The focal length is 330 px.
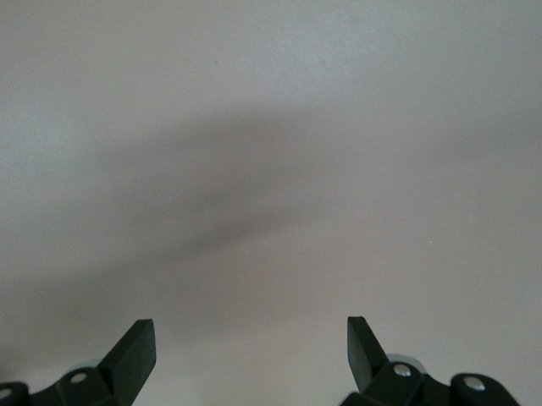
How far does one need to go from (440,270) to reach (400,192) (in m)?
0.127

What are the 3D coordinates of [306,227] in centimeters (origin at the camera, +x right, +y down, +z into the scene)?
(4.1, 2.8, 40.6)

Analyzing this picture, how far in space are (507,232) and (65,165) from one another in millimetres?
545

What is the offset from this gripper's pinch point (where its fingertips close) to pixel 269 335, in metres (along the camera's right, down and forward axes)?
(0.006, 0.125, 0.296)

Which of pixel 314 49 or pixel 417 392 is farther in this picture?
pixel 314 49

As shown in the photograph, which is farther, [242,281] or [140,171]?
[242,281]

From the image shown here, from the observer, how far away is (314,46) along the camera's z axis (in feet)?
1.110

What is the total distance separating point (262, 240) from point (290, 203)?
6.0 centimetres

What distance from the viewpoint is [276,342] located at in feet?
1.523

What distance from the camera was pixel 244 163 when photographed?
0.379 metres

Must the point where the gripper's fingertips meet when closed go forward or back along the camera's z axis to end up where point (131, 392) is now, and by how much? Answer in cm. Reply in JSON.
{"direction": "back", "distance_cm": 4.0}

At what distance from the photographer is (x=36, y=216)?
1.304 feet

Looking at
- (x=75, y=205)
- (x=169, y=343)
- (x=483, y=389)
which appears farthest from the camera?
(x=169, y=343)

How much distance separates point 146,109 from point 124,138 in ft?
0.139

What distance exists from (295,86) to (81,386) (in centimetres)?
32.2

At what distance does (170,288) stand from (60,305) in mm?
155

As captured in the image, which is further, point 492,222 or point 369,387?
point 492,222

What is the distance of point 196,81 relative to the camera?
34.9cm

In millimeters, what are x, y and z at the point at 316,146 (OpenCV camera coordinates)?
(49, -66, 373)

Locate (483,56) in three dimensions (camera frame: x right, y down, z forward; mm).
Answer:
(222, -157, 343)

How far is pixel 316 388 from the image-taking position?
1.620 feet

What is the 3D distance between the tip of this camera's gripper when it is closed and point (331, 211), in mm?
255

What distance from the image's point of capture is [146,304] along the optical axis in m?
0.441

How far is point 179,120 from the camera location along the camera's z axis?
1.187 ft

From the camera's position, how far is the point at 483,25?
0.334 metres

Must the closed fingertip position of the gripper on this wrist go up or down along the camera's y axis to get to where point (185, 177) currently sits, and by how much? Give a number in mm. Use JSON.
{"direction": "up", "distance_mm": 92}

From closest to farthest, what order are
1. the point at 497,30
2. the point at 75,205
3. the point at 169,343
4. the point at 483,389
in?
the point at 483,389 → the point at 497,30 → the point at 75,205 → the point at 169,343
